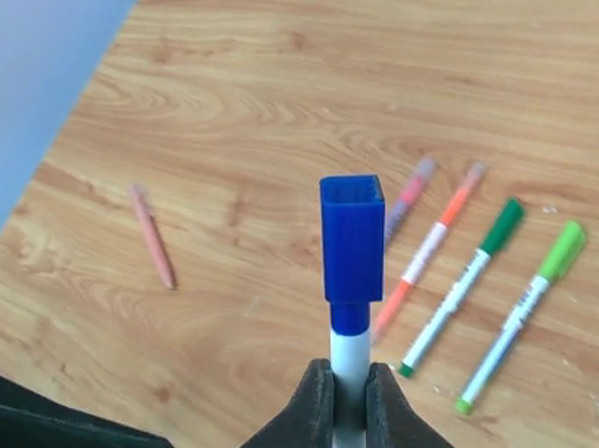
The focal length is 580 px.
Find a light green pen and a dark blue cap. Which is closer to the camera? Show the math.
Light green pen: pixel (573, 239), depth ≈ 36.3 cm
Dark blue cap: pixel (353, 199), depth ≈ 10.9 cm
Comparison: 10.9 < 36.3
Closer to the camera: dark blue cap
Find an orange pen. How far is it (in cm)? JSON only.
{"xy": [477, 170], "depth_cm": 41.5}
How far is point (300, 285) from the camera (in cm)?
45.2
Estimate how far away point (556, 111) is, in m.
0.410
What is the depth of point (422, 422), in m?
0.102
